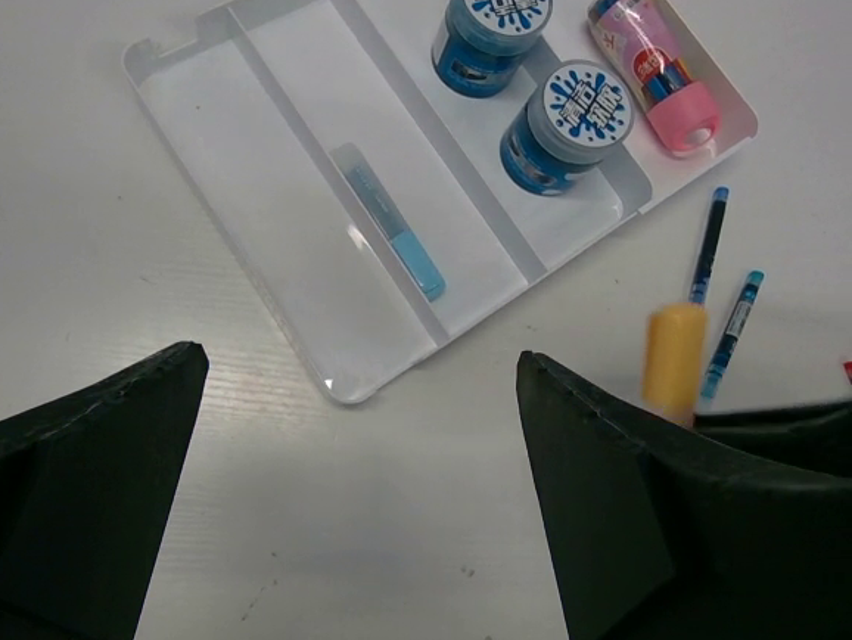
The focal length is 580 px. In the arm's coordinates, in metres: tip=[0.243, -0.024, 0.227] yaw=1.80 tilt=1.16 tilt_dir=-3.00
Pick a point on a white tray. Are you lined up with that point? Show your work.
White tray: at (310, 65)
Spot straight below the gripper: (306, 416)
Offset right in the image ≈ -0.008 m
Offset up in the image ≈ 0.244 m
Image right, in the arm's axes = (cos(yaw), sin(yaw)) = (cos(1.80), sin(1.80)) = (-0.227, 0.974)
Image up, in the arm's axes = (-sin(yaw), cos(yaw)) = (-0.974, -0.227)
Move = offset right · image right + offset up · image up = -0.008 · (-0.227, 0.974) + 0.244 · (-0.974, -0.227) = (-0.236, -0.063) m
Target = tip + move = (0.243, -0.024) + (-0.236, -0.063) = (0.007, -0.087) m
Length of the move = √((-0.236)² + (-0.063)²) = 0.244 m
Lined up (within 0.02 m)? 0.244 ≥ 0.02, so no
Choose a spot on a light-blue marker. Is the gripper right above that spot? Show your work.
Light-blue marker: at (752, 286)
Spot straight below the gripper: (306, 416)
Offset right in the image ≈ 0.326 m
Offset up in the image ≈ 0.099 m
Image right, in the arm's axes = (cos(yaw), sin(yaw)) = (cos(1.80), sin(1.80)) = (-0.227, 0.974)
Image up, in the arm's axes = (-sin(yaw), cos(yaw)) = (-0.974, -0.227)
Move = offset right · image right + offset up · image up = 0.326 · (-0.227, 0.974) + 0.099 · (-0.974, -0.227) = (-0.170, 0.295) m
Target = tip + move = (0.243, -0.024) + (-0.170, 0.295) = (0.073, 0.271) m
Length of the move = √((-0.170)² + 0.295²) = 0.340 m
Lined up (within 0.02 m)? 0.340 ≥ 0.02, so no
